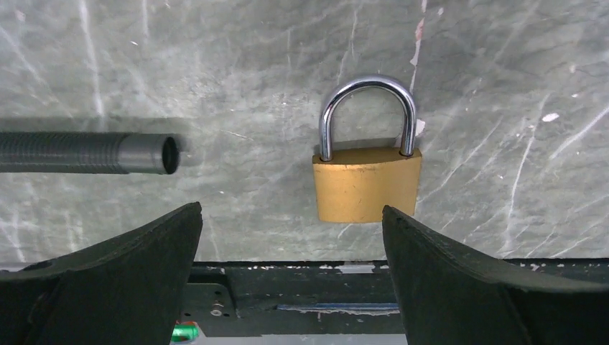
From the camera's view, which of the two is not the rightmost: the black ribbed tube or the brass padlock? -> the black ribbed tube
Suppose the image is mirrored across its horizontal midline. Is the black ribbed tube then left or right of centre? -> left
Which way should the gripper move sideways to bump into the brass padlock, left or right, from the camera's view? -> right
